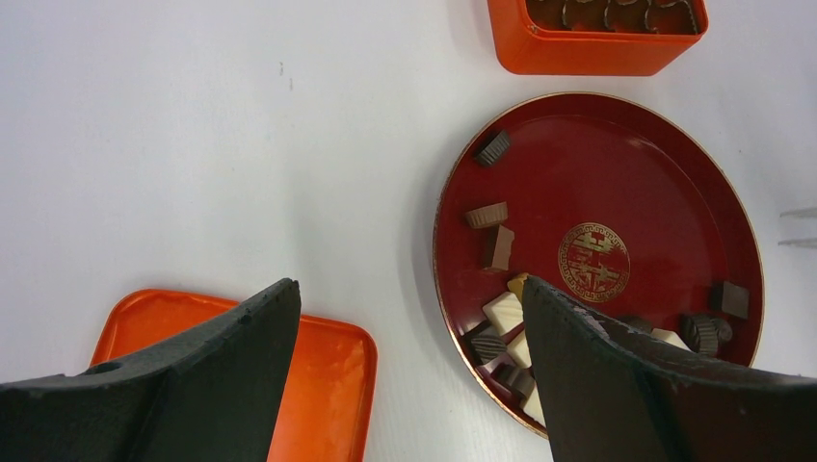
Question: Along the approach axis only, how far from the fingertips to the orange box at [537, 50]? I need it in metres. Round it.
Answer: 0.27

Question: If the gripper moves 0.3 meters in the direction it points, is it still short of the round tan emblem, or not?
Answer: No

Question: Which do the jaws come closer to, the red plate at [602, 175] or the orange lid?
Answer: orange lid

Question: Q: lateral offset of the round tan emblem from the end effector's fingertips. I need it in metres. Round it. Positive means left.
Answer: -0.16

Question: left or right of the jaws: the orange box at [537, 50]
Answer: right

